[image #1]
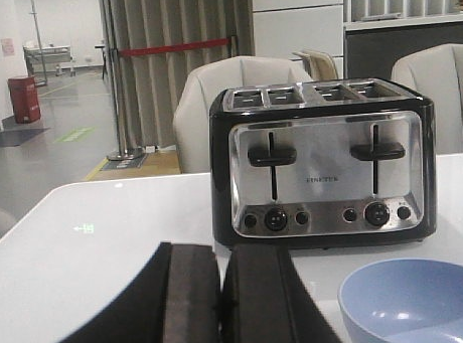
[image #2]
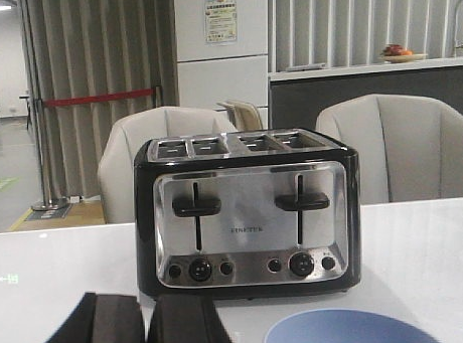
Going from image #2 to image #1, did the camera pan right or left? Left.
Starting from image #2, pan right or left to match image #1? Left.
